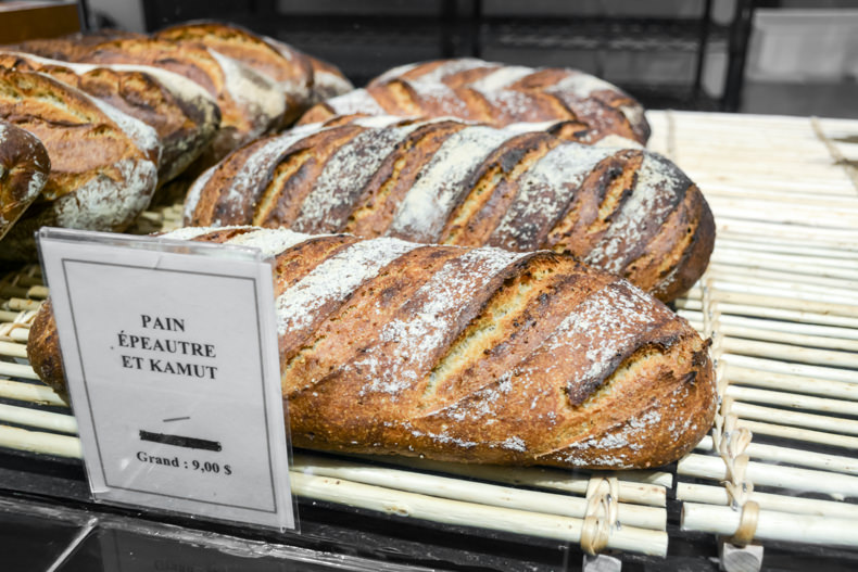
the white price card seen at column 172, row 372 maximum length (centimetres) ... 14
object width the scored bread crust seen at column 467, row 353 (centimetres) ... 11
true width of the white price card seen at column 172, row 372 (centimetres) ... 9
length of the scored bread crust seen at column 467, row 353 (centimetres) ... 35
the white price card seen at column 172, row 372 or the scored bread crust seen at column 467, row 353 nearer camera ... white price card
